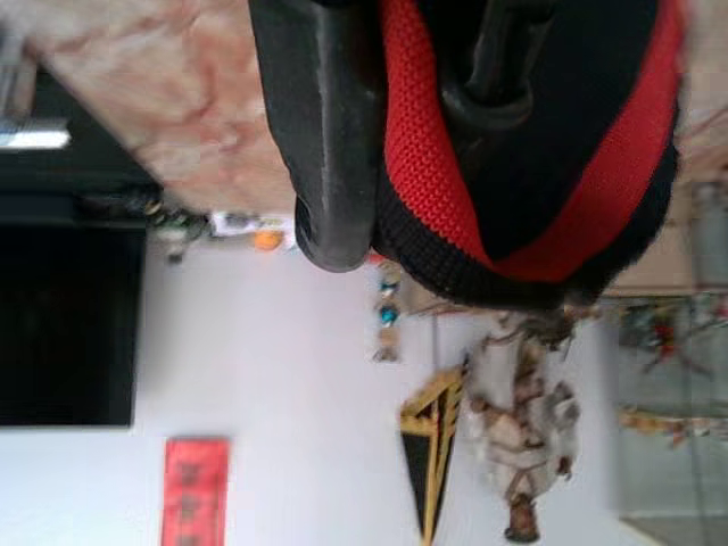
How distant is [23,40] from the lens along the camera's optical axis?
445 millimetres

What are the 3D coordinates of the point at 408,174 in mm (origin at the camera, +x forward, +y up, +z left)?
(63, 14, -6)

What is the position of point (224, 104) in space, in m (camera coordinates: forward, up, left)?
(0.553, 0.211, 0.167)

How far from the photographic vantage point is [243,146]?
0.675 meters

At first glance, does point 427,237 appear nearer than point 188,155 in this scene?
Yes

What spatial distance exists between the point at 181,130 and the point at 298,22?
628mm

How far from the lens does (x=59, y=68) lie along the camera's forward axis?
1.615ft

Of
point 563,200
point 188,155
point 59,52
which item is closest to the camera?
point 563,200

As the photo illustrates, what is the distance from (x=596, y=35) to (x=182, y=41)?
442mm

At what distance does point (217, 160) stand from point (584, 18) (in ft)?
2.382

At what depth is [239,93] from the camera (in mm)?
525

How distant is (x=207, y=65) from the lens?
0.471 metres

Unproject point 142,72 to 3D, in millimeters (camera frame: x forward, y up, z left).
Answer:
(495, 223, 239)

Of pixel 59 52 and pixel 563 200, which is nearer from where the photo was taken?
pixel 563 200

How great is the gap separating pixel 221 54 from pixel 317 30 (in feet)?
1.442

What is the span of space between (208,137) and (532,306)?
2.184 feet

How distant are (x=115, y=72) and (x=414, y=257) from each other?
560 millimetres

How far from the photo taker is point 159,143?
0.690m

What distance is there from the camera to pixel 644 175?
0.092 m

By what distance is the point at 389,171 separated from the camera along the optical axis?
66mm

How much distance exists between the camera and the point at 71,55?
1.544ft

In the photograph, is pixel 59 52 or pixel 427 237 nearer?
pixel 427 237

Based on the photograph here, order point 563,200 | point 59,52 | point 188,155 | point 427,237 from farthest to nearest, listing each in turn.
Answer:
point 188,155
point 59,52
point 563,200
point 427,237
